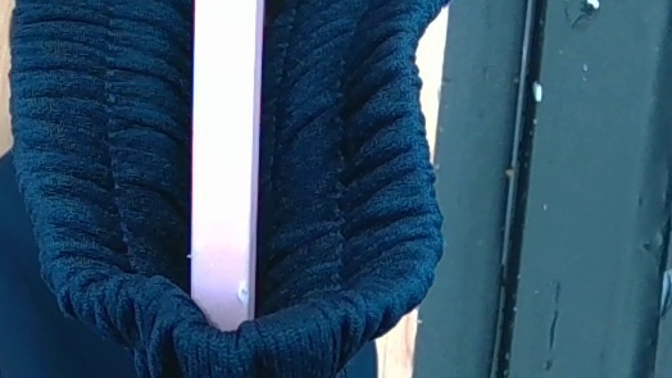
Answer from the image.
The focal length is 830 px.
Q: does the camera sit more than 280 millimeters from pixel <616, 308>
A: yes
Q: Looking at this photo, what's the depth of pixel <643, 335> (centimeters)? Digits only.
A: 36
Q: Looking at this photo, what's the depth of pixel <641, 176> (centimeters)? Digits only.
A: 36
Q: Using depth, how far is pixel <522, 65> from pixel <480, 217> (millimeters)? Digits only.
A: 67
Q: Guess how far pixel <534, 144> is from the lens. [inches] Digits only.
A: 14
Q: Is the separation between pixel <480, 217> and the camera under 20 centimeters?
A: no
